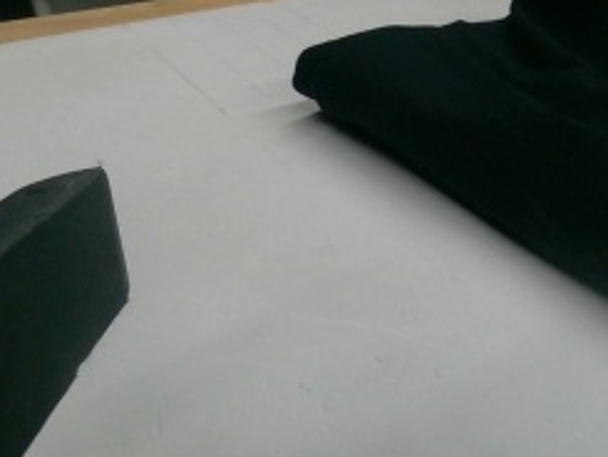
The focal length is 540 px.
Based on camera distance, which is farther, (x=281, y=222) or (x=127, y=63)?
(x=127, y=63)

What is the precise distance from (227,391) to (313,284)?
0.052 m

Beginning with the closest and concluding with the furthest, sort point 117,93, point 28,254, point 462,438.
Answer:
point 28,254 → point 462,438 → point 117,93

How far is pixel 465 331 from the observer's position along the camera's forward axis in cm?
18.4

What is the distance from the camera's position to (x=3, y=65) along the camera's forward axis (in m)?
0.339

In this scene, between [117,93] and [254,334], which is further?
[117,93]

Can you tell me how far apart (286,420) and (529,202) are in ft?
0.423

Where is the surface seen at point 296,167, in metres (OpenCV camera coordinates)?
(-0.003, -0.029, 0.260)

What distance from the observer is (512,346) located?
0.586 feet

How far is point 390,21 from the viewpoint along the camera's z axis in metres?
0.421

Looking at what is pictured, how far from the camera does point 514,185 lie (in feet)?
0.701

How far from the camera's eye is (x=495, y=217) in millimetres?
224

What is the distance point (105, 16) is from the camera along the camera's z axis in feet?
1.523

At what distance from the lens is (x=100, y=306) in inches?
3.45

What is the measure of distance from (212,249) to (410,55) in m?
0.144

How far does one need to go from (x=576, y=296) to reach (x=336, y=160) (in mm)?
127

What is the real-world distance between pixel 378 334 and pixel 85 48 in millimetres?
288

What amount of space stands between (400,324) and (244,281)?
0.059m

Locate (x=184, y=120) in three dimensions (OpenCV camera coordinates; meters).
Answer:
(-0.062, -0.057, 0.292)

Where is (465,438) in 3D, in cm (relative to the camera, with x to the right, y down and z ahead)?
(4.7, 6.1, 15.3)

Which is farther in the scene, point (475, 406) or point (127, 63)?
point (127, 63)

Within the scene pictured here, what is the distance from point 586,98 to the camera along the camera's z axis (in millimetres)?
265

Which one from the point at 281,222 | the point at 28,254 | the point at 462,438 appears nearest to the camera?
the point at 28,254
